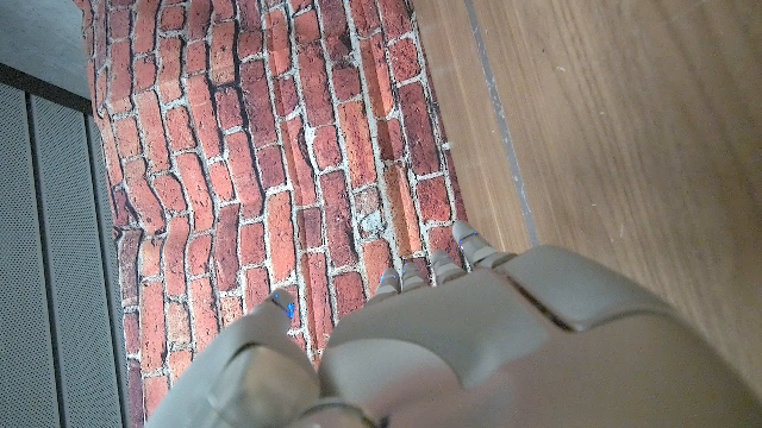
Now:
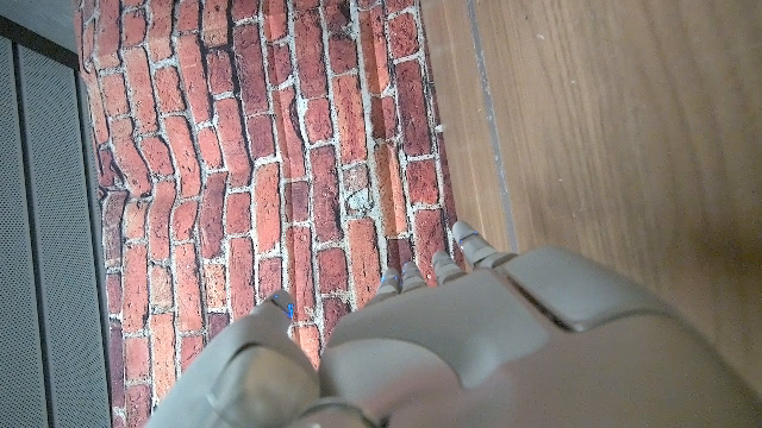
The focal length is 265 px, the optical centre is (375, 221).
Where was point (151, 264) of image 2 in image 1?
[168, 301]
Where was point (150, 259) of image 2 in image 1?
[167, 296]
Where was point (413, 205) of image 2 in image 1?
[426, 223]
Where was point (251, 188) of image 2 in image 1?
[264, 218]
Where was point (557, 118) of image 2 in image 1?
[586, 145]
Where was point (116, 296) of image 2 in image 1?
[133, 336]
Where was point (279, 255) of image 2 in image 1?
[295, 282]
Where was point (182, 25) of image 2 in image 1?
[191, 67]
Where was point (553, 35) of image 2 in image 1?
[575, 68]
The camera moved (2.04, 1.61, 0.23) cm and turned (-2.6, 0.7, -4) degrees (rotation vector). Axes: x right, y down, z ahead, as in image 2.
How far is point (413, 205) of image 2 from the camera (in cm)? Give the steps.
Same point in image 1: (426, 223)
Lens distortion: small
Corrected for the turn = (426, 223) rotated by (2.6, -0.7, 4) degrees = (423, 214)
Parallax in x = 423 − 413 = 10 px
Pixels from centre = 423 − 375 = 48 px
Depth = (focal length × move right − pixels from centre × move ahead) ÷ parallax = (265 × 2.04 − 48 × 0.23) ÷ 10 = (540.6 − 11.04) ÷ 10 = 529.56 ÷ 10 = 53.0 cm
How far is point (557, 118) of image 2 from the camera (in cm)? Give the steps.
Same point in image 1: (586, 145)
Lens distortion: small, but non-square pixels can throw off triangulation
Estimated depth ≈ 16.0 cm
